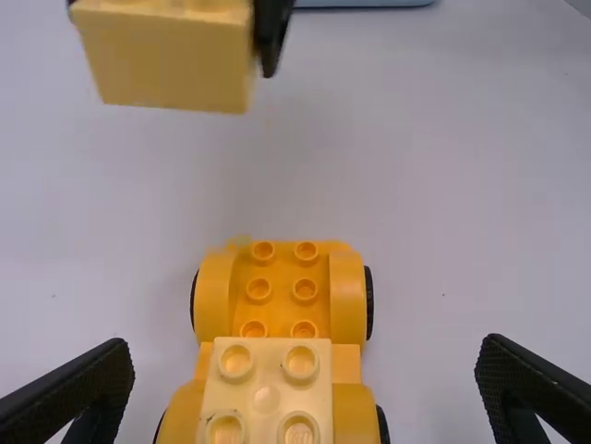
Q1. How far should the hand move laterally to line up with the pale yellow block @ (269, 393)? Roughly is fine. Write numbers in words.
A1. left by one centimetre

